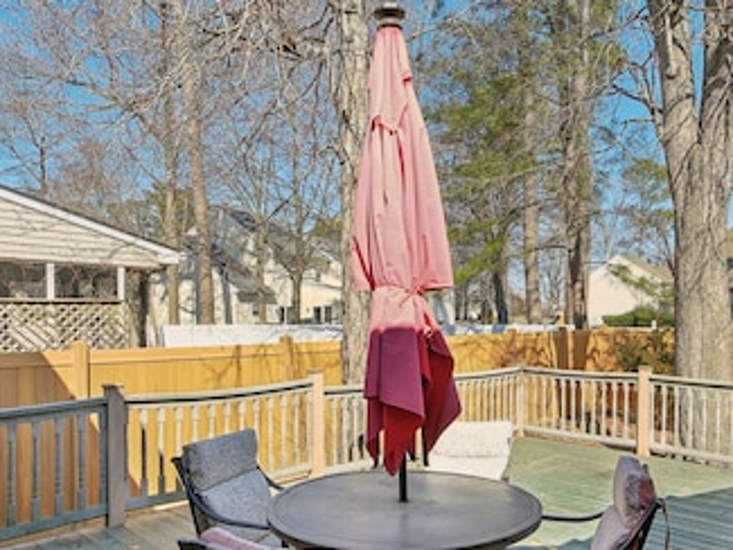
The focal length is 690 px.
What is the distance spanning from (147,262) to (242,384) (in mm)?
4826

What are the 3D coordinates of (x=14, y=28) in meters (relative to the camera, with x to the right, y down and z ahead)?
(-5.07, -3.51, 10.65)

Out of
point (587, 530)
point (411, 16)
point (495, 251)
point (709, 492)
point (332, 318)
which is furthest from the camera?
point (332, 318)

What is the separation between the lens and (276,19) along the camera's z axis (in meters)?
7.34

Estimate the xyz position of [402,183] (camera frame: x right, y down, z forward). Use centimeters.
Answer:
(16, -39, 312)

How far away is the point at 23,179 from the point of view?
1898 centimetres

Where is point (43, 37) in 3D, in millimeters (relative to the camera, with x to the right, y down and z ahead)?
(-4468, -3250, 10206)

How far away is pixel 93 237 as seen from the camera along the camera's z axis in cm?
1207

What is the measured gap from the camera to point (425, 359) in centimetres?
305

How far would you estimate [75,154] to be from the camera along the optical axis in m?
18.2

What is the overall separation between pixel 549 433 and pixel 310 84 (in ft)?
16.4

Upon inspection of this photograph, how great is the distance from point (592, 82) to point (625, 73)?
2.66 ft

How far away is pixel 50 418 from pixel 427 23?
7.41 metres

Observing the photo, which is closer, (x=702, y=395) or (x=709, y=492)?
(x=709, y=492)

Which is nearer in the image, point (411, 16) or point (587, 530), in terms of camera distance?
point (587, 530)

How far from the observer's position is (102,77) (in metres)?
8.69

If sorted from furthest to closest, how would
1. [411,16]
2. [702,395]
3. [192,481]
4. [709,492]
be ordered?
1. [411,16]
2. [702,395]
3. [709,492]
4. [192,481]

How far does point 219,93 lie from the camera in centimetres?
786

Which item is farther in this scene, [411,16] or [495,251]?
[495,251]

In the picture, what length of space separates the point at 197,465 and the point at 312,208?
611 inches

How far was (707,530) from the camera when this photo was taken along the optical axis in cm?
475

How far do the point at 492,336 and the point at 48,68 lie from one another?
813 centimetres

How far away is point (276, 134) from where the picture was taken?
1270 cm
